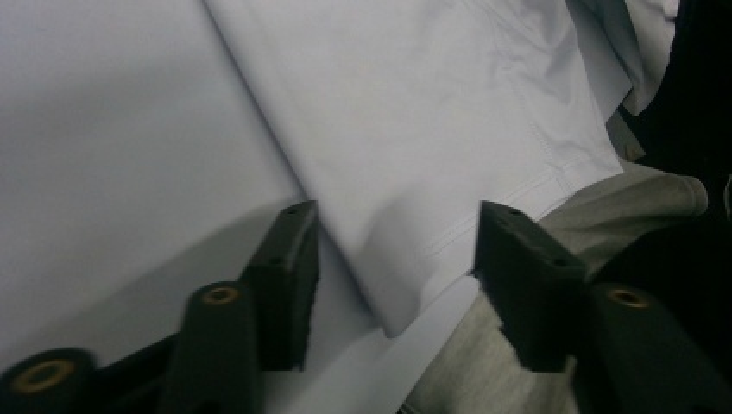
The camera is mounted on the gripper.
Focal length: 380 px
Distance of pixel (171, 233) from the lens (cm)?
about 9.4 centimeters
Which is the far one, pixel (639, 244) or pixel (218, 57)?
pixel (639, 244)
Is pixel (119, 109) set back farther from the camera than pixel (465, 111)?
no
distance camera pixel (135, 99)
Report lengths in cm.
about 9.9 centimeters
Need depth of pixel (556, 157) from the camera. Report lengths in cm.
about 18.4 centimeters
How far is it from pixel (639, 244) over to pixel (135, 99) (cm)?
about 35.7 centimeters
